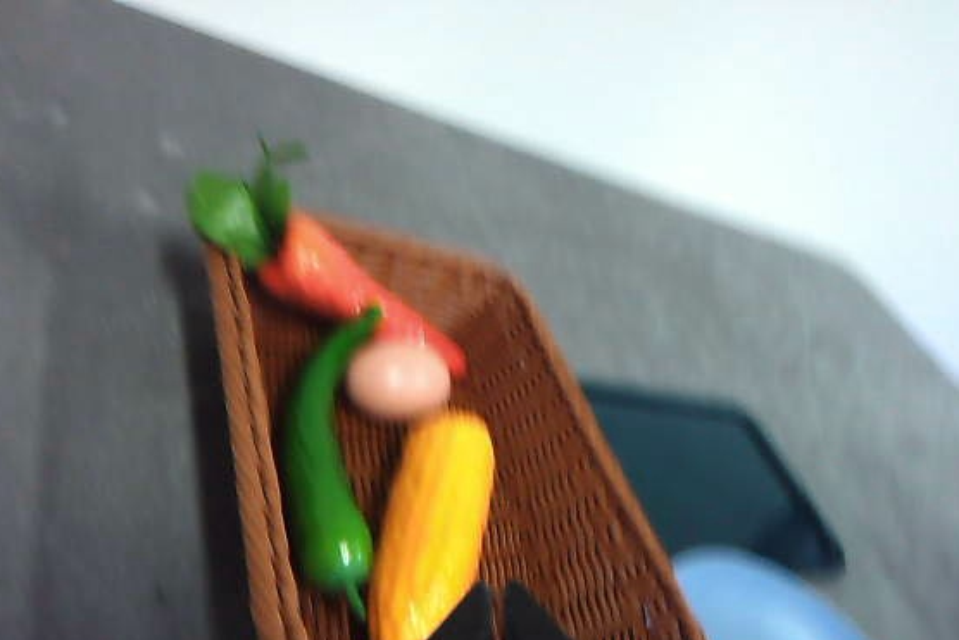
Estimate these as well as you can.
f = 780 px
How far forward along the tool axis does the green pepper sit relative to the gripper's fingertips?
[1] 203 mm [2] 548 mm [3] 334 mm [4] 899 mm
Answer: 1
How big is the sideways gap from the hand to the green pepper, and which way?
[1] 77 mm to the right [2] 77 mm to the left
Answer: 2
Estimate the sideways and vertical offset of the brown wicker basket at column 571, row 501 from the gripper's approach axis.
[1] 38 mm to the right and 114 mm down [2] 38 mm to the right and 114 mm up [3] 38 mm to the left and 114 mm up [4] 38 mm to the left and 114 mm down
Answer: 1
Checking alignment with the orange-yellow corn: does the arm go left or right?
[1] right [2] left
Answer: 2
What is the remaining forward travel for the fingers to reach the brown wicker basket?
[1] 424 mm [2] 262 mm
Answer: 2
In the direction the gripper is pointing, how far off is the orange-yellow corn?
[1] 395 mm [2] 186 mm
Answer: 2
